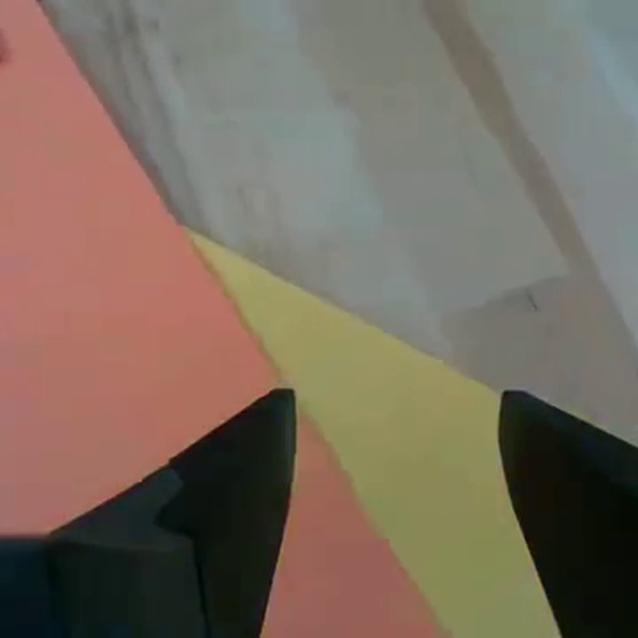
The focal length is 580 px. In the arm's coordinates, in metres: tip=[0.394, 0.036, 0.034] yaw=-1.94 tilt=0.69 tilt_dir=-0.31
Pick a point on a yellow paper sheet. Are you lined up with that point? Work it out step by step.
Yellow paper sheet: at (390, 442)
Spot straight below the gripper: (402, 445)
Offset right in the image ≈ -0.003 m
Offset up in the image ≈ 0.001 m
Image right, in the arm's axes = (cos(yaw), sin(yaw)) = (cos(-1.94), sin(-1.94)) = (-0.361, -0.933)
Image up, in the arm's axes = (-sin(yaw), cos(yaw)) = (0.933, -0.361)
Move = offset right × image right + offset up × image up = -0.003 × (-0.361, -0.933) + 0.001 × (0.933, -0.361) = (0.002, 0.002) m
Target = tip + move = (0.394, 0.036) + (0.002, 0.002) = (0.396, 0.038) m
Length of the move = √(0.002² + 0.002²) = 0.003 m
Lined up (within 0.02 m)? 0.003 < 0.02, so yes
